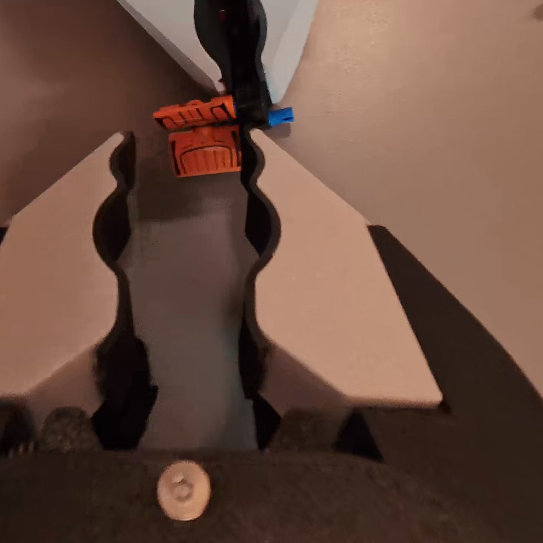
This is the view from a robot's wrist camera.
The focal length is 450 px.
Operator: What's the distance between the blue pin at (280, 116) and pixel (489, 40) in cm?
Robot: About 7.8 cm.
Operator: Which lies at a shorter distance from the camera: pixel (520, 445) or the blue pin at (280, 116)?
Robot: Pixel (520, 445).
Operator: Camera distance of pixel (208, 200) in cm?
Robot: About 15.2 cm.
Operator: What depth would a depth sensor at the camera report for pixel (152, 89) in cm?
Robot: About 15.5 cm.
